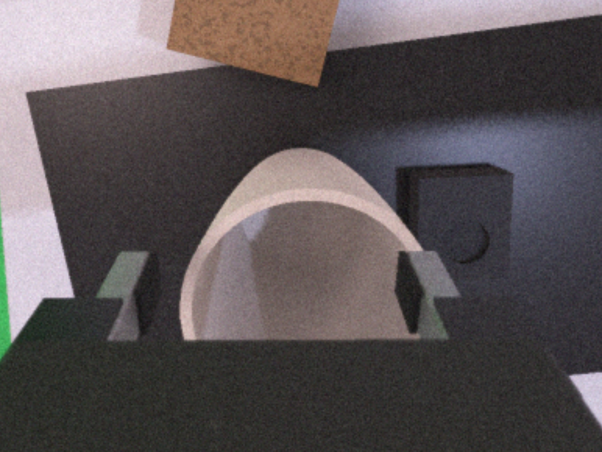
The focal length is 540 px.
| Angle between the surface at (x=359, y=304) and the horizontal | 88 deg |
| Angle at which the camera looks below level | 74 deg |
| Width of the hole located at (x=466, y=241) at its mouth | 1.0 inches |
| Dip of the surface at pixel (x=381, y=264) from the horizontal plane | 87 deg |
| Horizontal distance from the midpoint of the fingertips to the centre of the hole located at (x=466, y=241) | 4.3 inches |
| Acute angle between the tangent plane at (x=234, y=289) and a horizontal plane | 88 deg |
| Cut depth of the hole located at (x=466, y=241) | 0.2 inches |
